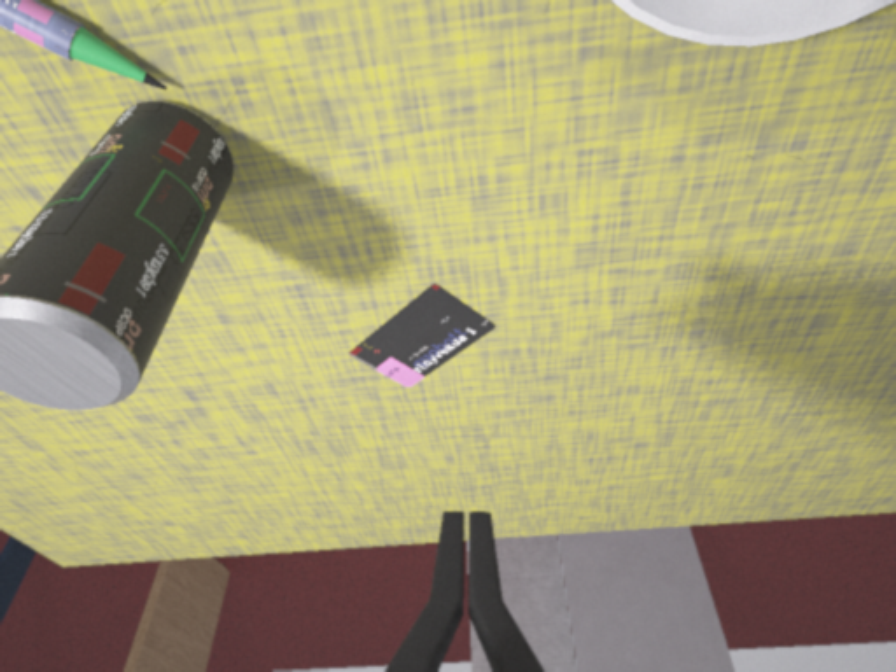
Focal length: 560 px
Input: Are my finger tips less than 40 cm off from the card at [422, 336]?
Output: Yep.
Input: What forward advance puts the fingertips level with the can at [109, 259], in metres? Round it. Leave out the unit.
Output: 0.08
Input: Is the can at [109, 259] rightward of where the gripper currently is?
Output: Nope.
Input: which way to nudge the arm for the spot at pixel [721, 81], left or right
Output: right
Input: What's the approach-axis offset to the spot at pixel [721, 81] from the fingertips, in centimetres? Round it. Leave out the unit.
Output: 20
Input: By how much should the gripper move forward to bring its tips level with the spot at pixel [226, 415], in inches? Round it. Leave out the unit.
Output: 7
